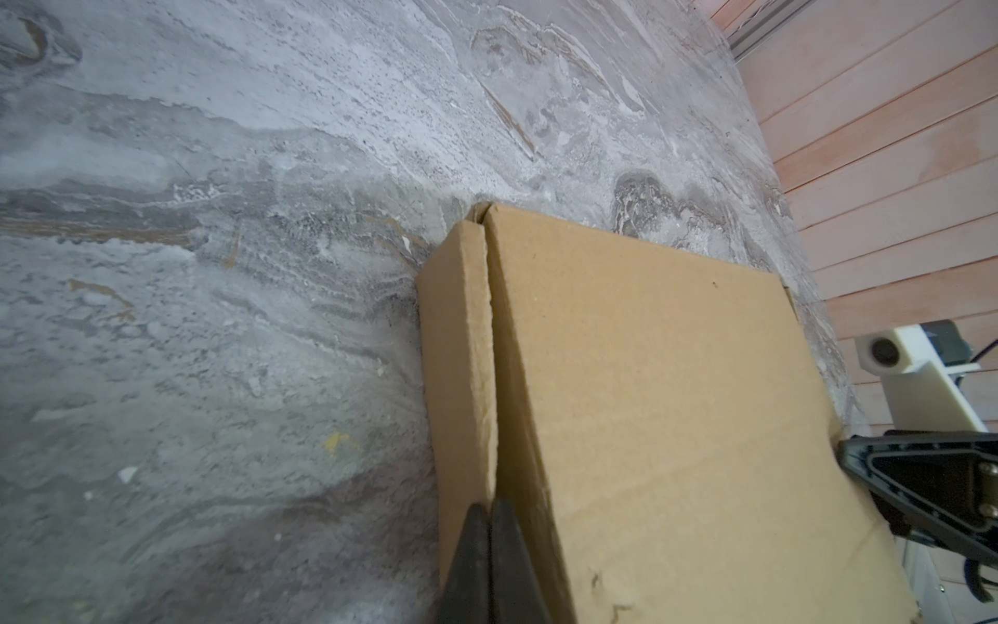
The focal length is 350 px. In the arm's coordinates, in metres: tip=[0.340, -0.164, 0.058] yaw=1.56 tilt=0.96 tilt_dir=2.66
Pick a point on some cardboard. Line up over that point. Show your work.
Cardboard: pixel (639, 375)
Going straight down, the gripper lands at: (417, 506)
Gap right in the image ≈ 0.065 m
Gap up in the image ≈ 0.043 m
Image right, in the arm's axes = (cos(yaw), sin(yaw)) = (cos(1.56), sin(1.56)) = (0.011, 1.000)
Image up, in the arm's axes = (-sin(yaw), cos(yaw)) = (-1.000, 0.011)
Move = gap right × image right + gap up × image up = 0.065 × (0.011, 1.000) + 0.043 × (-1.000, 0.011) = (-0.042, 0.065) m
Goal = tip + move = (0.340, -0.164) + (-0.042, 0.065) = (0.298, -0.099) m
Length of the move = √((-0.042)² + 0.065²) = 0.077 m
Already lined up (within 0.02 m)? 0.077 ≥ 0.02, so no
